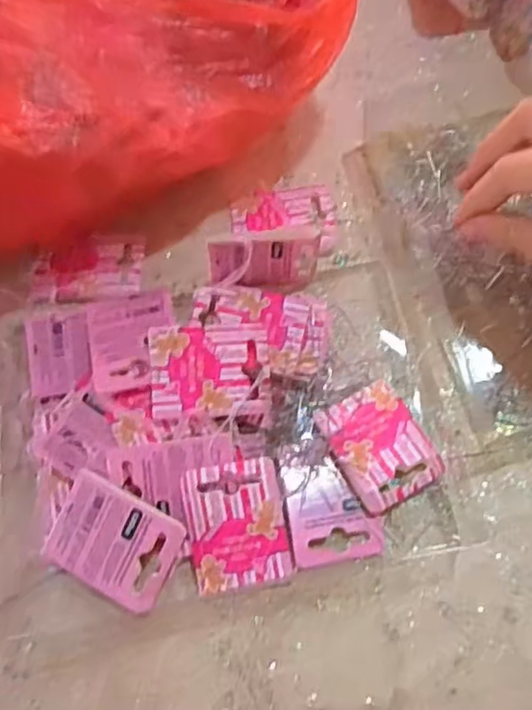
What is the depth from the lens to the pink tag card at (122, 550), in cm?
30.2
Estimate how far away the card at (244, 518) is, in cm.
30.5
